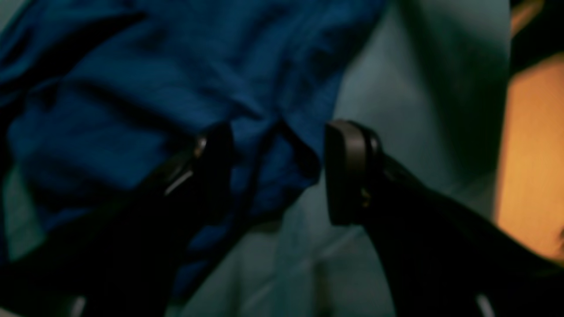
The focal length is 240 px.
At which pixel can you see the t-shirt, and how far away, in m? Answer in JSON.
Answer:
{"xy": [154, 88], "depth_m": 0.149}

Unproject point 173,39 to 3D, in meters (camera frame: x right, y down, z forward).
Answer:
(-0.076, -0.082, 0.160)

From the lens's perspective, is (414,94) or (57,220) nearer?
(57,220)

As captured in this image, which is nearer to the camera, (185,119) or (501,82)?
(185,119)

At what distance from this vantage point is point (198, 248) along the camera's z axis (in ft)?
0.49

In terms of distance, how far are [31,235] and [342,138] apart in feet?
0.62

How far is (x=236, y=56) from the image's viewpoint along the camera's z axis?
165 millimetres

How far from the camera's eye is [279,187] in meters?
0.17

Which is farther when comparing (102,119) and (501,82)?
(501,82)

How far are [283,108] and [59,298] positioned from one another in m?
0.14

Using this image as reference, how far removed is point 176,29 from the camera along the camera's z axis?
0.528 ft

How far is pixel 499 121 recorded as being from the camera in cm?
20.4

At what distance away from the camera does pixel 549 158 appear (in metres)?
1.19

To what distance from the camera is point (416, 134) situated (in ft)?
0.62

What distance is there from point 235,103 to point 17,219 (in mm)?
149

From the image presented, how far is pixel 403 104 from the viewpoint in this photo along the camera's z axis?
0.632ft

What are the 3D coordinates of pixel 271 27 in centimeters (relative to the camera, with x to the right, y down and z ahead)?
(-1.1, -9.9, 17.7)

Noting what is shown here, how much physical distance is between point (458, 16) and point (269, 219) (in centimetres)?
24.6
